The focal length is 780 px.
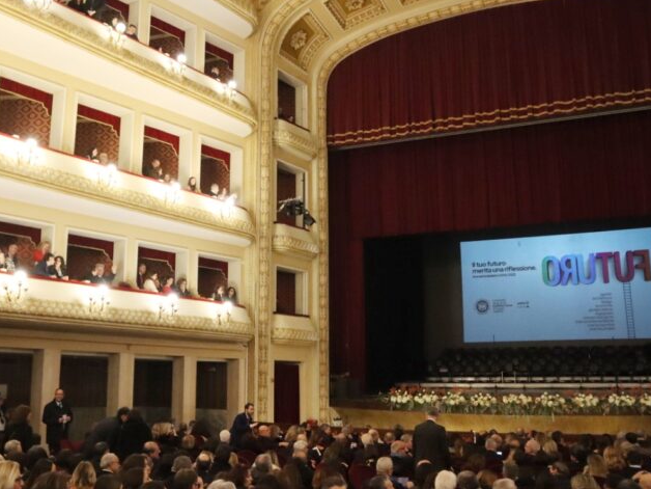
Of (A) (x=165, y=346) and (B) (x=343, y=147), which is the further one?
(B) (x=343, y=147)

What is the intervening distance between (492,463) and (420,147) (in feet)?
39.2

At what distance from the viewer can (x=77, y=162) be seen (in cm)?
1375

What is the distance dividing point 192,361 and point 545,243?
9298mm

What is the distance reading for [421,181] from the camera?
19.5 m

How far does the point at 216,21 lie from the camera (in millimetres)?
17691

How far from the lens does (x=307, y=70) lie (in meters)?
20.5

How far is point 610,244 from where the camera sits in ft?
63.8

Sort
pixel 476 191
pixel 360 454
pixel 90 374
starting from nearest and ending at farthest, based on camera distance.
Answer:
pixel 360 454 < pixel 90 374 < pixel 476 191

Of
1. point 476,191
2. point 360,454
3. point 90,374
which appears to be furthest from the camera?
point 476,191

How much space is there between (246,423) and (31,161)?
5.67 m

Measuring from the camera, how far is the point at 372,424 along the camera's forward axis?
1803 centimetres

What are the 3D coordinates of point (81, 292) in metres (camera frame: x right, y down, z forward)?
(-4.30, 0.85, 13.46)

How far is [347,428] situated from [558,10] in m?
11.2

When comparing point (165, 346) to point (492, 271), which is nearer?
point (165, 346)

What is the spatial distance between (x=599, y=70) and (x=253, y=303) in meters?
9.01

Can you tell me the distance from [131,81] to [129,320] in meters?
4.69

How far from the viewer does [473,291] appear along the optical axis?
20732 mm

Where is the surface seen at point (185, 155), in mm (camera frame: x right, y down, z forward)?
(-3104, -1971, 17003)

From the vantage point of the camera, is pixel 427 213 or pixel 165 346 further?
pixel 427 213

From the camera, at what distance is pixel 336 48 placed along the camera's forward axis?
799 inches

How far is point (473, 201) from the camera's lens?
749 inches

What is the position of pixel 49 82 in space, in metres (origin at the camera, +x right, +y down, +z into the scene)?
(-5.15, -3.02, 14.05)
